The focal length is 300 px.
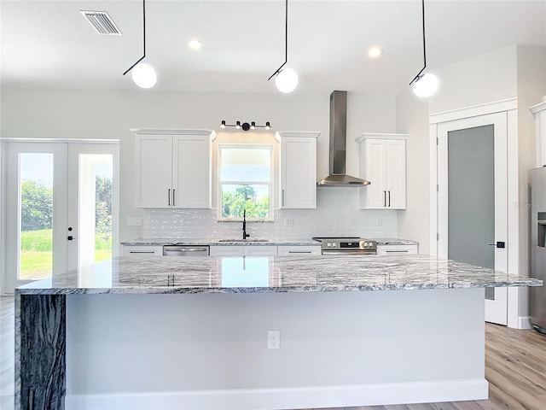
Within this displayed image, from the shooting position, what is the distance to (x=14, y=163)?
14.5 feet

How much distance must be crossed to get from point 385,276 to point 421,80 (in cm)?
142

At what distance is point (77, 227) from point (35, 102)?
6.16 feet

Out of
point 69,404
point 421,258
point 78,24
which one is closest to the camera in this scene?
point 69,404

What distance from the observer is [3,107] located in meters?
4.27

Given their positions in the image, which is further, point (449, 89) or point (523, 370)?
point (449, 89)

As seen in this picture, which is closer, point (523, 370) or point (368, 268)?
point (368, 268)

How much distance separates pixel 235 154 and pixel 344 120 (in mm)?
1700

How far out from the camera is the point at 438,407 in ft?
6.31

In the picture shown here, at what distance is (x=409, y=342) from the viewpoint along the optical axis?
1.97m

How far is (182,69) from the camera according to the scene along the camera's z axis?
375cm

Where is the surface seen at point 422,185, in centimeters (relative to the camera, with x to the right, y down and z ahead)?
(201, -26, 405)

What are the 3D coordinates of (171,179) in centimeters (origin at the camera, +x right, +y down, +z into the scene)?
(-137, -34, 405)

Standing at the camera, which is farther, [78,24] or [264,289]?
[78,24]

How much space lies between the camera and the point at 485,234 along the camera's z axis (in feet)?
11.4

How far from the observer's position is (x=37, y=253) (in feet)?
14.6

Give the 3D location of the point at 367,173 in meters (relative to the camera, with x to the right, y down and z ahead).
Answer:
(1.36, -0.45, 4.34)

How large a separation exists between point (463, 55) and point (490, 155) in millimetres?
1190

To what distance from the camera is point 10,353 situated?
8.71 ft

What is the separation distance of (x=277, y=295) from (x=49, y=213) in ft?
13.9

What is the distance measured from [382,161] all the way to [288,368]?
10.8ft

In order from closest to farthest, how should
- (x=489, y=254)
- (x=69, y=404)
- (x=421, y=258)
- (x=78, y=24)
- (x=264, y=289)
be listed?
(x=264, y=289)
(x=69, y=404)
(x=421, y=258)
(x=78, y=24)
(x=489, y=254)

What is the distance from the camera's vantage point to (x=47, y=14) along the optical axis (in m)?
2.71
